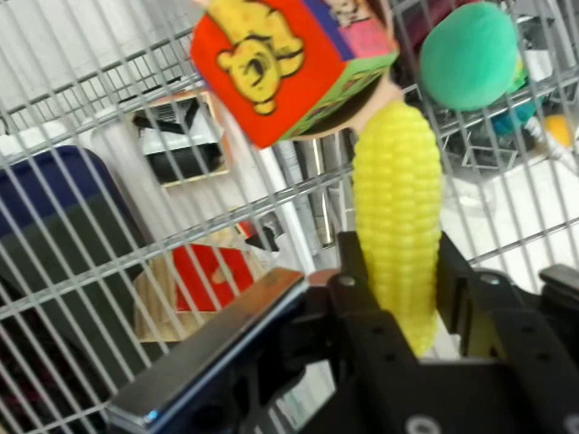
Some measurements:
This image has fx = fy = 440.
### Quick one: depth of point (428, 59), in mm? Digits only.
315

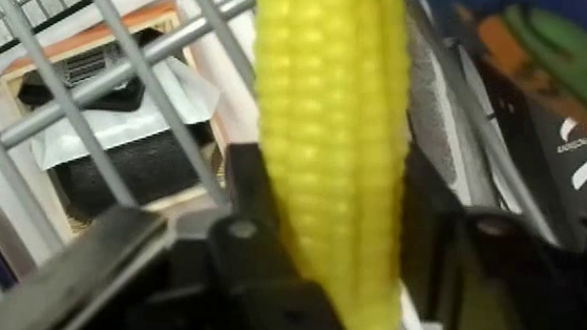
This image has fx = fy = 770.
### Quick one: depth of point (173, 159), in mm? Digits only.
533

